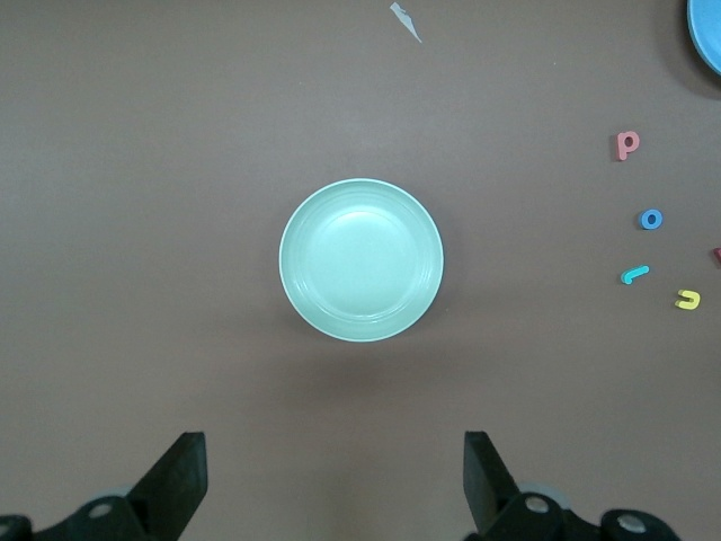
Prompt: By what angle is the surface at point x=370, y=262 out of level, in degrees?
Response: 1

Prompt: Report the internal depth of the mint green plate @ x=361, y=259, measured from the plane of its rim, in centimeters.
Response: 2

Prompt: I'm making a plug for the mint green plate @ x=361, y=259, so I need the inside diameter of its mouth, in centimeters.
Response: 18

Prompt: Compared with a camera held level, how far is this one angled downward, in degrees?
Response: 82

